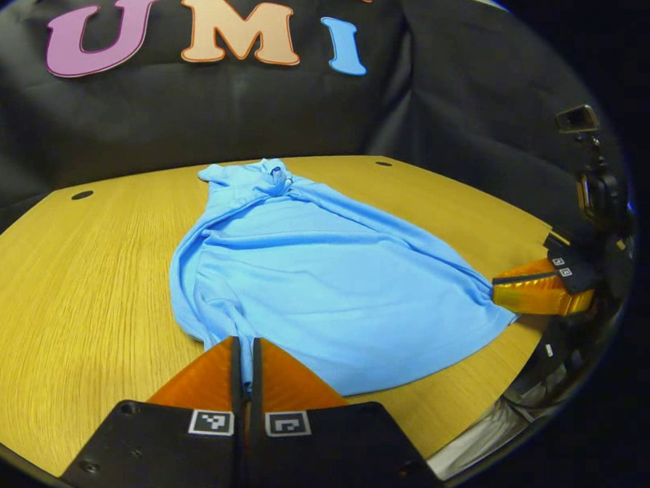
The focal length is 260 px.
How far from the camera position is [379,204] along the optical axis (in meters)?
0.393

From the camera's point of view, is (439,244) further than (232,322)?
Yes

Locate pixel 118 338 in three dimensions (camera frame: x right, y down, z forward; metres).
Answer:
(-0.130, 0.075, 0.119)

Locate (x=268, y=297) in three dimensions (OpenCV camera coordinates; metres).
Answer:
(-0.039, 0.044, 0.178)

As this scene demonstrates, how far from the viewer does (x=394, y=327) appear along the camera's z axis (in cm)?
16.7

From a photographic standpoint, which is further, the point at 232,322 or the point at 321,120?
the point at 321,120

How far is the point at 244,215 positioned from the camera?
0.293 meters

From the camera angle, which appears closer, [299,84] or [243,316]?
[243,316]

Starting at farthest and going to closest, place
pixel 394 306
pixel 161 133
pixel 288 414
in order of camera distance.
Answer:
pixel 161 133, pixel 394 306, pixel 288 414

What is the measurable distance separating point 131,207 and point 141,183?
0.159 metres

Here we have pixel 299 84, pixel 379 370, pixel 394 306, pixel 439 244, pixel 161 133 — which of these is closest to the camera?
pixel 379 370

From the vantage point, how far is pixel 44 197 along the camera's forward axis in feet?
1.122

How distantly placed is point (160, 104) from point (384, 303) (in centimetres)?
65.1

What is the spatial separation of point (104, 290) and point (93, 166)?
522 mm

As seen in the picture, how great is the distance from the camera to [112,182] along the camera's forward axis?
428mm

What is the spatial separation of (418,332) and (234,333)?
123 millimetres

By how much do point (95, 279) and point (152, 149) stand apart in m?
0.494

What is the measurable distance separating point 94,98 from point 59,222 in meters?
0.382

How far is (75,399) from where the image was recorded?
6.5cm

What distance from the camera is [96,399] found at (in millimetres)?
73

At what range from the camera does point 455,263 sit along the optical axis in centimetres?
23.4

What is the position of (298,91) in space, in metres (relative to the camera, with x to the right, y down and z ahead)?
(-0.043, -0.502, 0.628)

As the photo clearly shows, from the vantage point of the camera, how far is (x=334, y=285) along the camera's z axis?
7.97 inches
